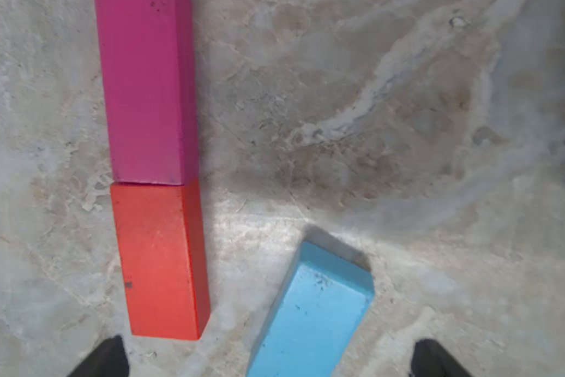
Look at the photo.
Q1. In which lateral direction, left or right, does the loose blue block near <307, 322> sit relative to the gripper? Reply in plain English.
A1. Relative to the end effector, the loose blue block near <307, 322> falls on the right.

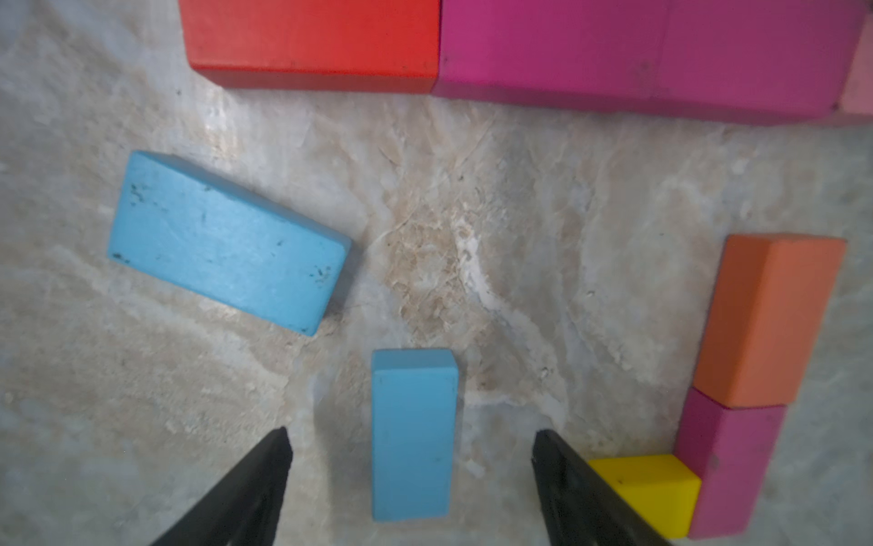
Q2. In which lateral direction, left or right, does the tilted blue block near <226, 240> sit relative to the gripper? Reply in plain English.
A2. Relative to the end effector, the tilted blue block near <226, 240> falls on the left.

